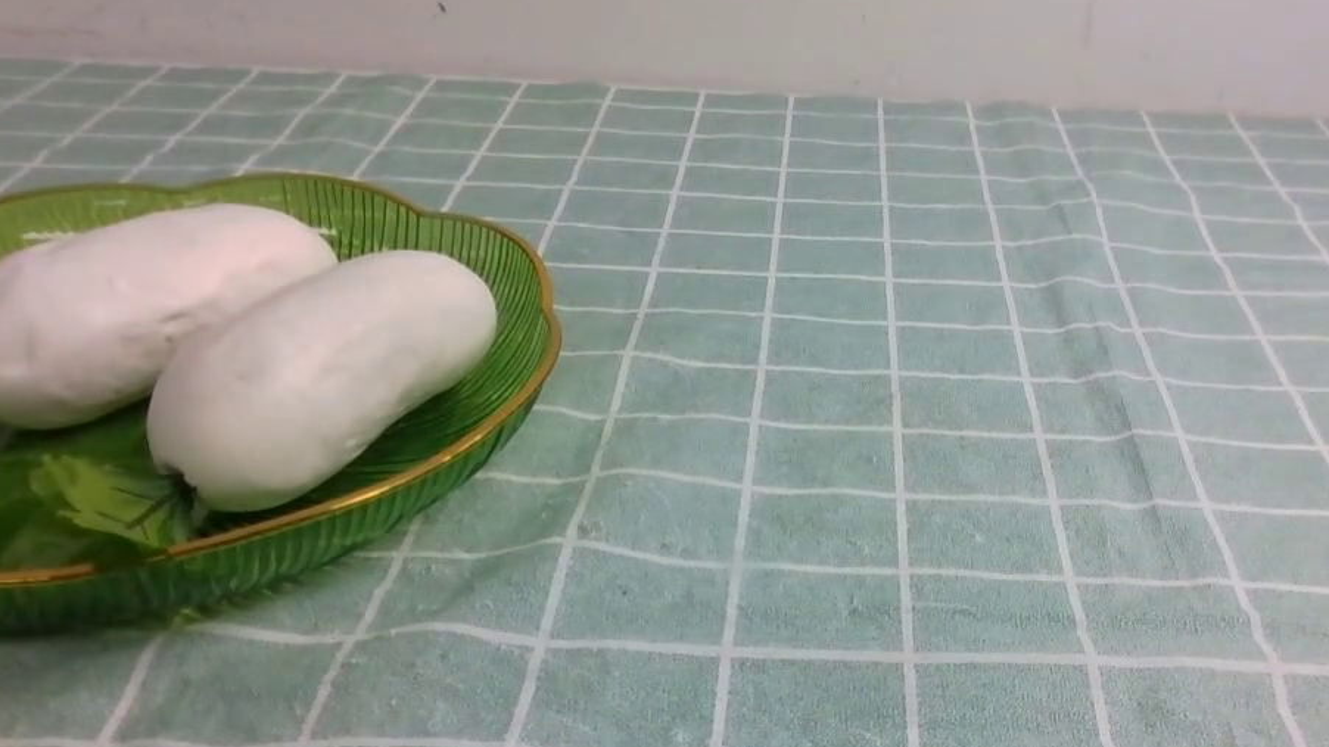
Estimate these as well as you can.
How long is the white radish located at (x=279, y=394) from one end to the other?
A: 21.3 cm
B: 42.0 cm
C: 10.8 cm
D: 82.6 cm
C

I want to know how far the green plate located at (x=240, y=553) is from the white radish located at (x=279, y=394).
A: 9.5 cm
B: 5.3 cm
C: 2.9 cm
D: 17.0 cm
B

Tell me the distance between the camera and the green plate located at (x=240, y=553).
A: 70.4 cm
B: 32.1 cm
B

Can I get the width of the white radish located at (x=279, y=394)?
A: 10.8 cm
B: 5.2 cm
B

